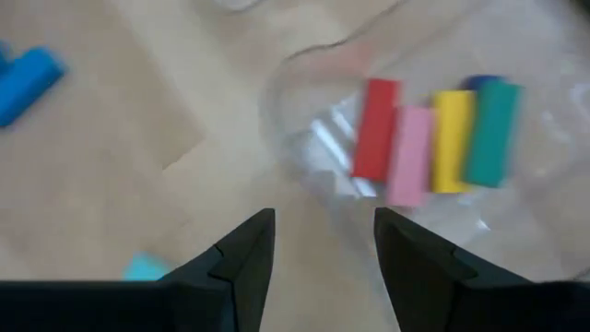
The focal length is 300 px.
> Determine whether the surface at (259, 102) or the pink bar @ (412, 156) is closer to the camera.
pink bar @ (412, 156)
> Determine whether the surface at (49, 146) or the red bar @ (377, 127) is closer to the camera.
red bar @ (377, 127)
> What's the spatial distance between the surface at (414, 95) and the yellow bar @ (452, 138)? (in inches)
1.9
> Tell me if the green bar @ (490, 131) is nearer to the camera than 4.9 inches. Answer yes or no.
No.
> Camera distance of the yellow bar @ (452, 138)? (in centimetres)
21.6
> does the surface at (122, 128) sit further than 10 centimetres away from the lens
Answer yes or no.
Yes.
